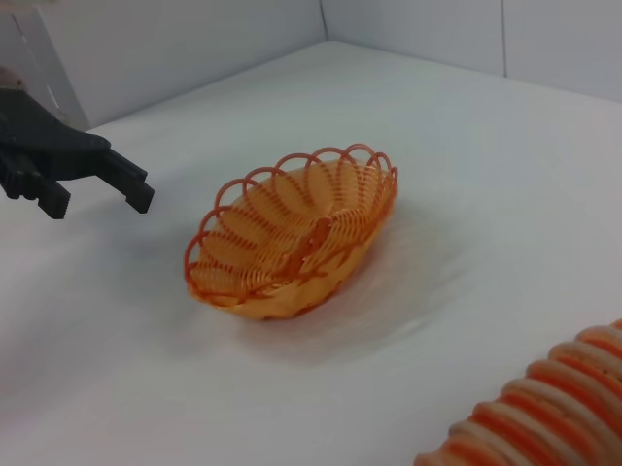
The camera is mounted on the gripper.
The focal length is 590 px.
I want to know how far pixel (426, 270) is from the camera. Approximately 410 mm.
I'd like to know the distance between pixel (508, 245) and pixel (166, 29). Approximately 655 mm.
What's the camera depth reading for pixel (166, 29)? Approximately 869 mm.
